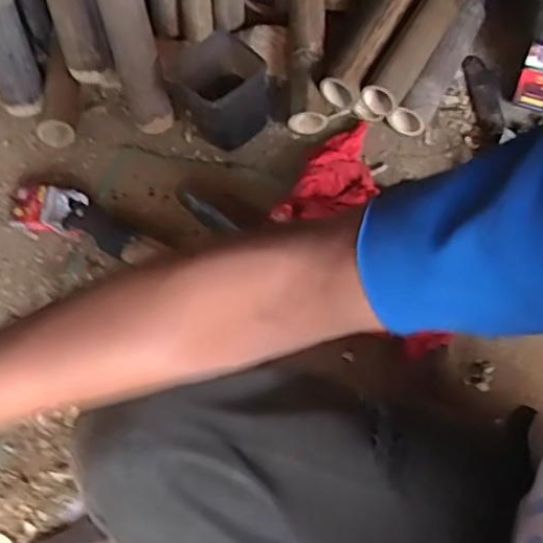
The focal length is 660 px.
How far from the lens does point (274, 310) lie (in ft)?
1.167

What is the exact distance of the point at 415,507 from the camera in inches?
15.57

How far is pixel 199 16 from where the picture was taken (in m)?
1.058

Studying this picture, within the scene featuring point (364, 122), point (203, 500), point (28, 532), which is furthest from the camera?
point (364, 122)

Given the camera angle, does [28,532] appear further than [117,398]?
Yes

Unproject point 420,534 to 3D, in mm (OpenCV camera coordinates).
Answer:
(90, 160, 393)

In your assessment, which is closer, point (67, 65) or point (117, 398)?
point (117, 398)

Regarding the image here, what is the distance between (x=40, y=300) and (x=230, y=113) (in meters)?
0.368

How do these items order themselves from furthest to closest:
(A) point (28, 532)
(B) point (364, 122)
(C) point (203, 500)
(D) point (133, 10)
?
(B) point (364, 122), (D) point (133, 10), (A) point (28, 532), (C) point (203, 500)

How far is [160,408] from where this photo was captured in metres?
0.350

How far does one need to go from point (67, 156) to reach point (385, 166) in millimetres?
485

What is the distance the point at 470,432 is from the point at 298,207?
17.54 inches

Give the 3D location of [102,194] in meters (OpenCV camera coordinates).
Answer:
(-0.251, -0.115, 0.992)

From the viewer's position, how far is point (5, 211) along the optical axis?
3.199 ft

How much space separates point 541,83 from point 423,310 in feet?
2.541

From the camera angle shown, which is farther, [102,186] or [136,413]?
[102,186]

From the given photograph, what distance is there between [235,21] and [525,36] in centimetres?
46.2

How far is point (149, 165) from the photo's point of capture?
99.8 centimetres

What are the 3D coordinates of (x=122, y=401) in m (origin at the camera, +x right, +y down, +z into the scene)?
(-0.080, 0.070, 0.356)

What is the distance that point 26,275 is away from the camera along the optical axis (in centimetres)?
93.2

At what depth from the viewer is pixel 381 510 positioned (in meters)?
0.384

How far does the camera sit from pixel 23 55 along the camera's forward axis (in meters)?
0.986

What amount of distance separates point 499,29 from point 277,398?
3.201 ft
